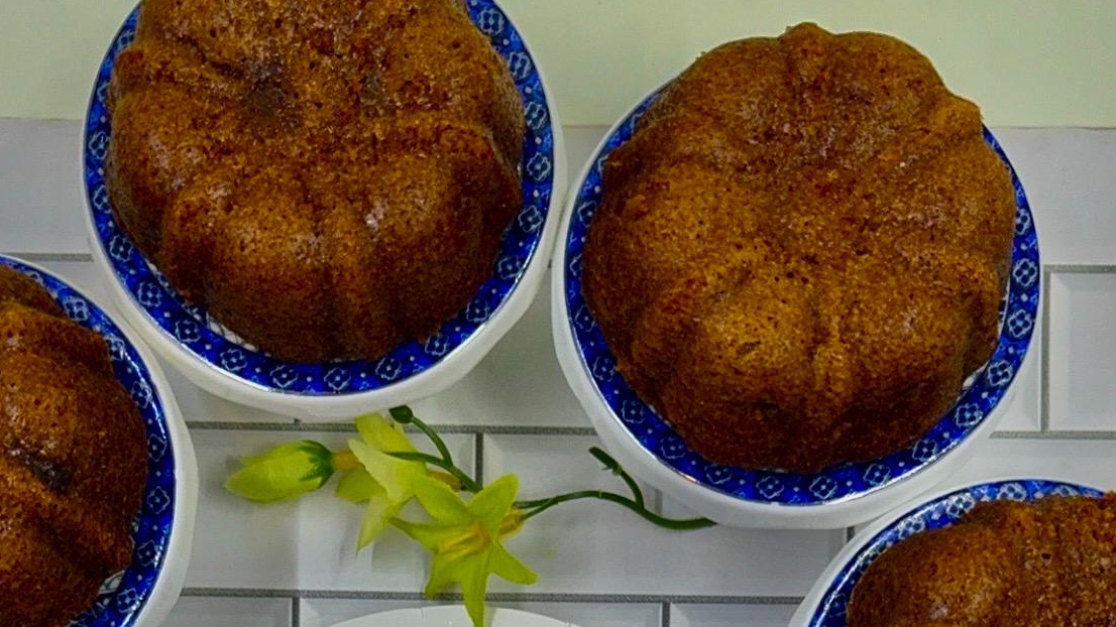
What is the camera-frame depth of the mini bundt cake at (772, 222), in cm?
44.5
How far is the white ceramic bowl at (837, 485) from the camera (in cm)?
46.7
